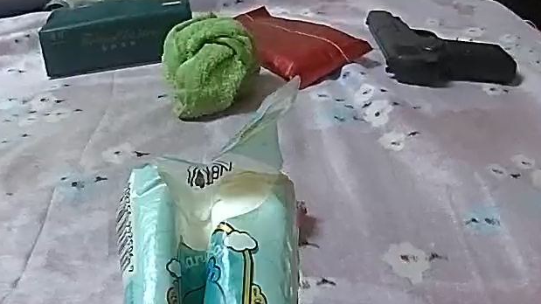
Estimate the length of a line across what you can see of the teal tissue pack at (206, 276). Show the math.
True size ≈ 3.7 cm
Edges: (122, 278), (298, 274)
Apparent size = √((298 - 122)² + (278 - 274)²) = 176 px
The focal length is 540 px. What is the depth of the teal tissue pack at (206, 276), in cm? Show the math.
Distance = focal length × true size / apparent size = 540 × 3.7 / 176 = 11.4 cm
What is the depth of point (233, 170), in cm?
12.0
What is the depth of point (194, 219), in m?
0.114
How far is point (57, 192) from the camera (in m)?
0.316
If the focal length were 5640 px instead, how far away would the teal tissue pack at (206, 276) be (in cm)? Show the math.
Distance = focal length × true size / apparent size = 5640 × 3.7 / 176 = 118.6 cm
